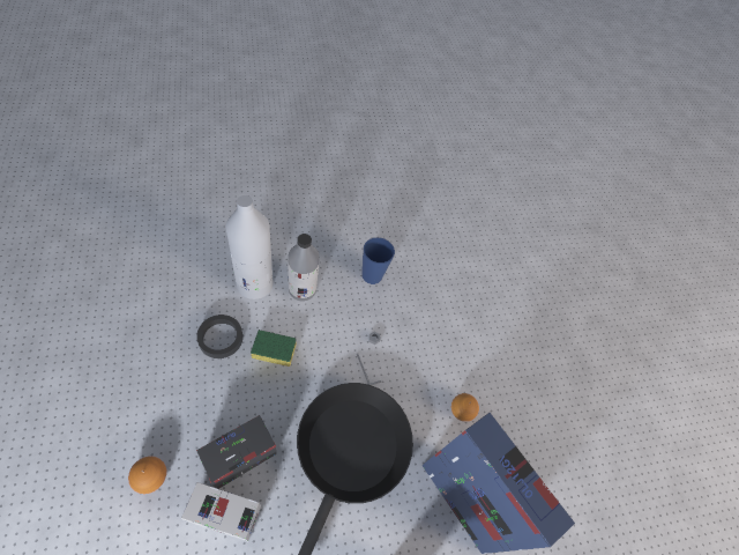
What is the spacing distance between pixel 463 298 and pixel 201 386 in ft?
2.204

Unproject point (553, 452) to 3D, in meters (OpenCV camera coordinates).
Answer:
(0.412, 0.391, 1.058)

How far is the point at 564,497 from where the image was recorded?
100.9cm

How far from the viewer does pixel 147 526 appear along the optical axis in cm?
87.6

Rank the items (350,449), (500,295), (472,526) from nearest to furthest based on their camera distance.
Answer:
(472,526), (350,449), (500,295)

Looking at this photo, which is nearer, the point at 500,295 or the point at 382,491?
the point at 382,491

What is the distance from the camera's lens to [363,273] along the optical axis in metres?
1.206

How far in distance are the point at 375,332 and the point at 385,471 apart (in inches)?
12.26

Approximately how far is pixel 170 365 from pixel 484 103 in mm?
1343

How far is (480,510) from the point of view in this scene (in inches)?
33.06

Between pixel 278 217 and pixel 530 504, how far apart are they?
91.3cm

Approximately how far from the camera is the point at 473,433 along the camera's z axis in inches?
29.69

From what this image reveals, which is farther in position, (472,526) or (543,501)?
(472,526)

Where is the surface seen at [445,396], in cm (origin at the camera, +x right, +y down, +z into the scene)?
(17.5, 27.3, 109.2)

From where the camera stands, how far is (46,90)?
55.90 inches

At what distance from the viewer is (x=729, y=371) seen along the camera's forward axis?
4.058ft

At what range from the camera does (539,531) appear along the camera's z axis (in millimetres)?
691

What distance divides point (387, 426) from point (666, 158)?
55.34 inches

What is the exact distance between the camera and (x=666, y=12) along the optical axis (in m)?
2.261

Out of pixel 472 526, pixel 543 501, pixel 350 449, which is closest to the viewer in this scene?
pixel 543 501

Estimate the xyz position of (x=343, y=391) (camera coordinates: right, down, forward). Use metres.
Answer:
(-0.057, 0.248, 1.033)

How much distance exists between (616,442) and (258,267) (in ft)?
2.983

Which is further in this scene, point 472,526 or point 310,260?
point 310,260
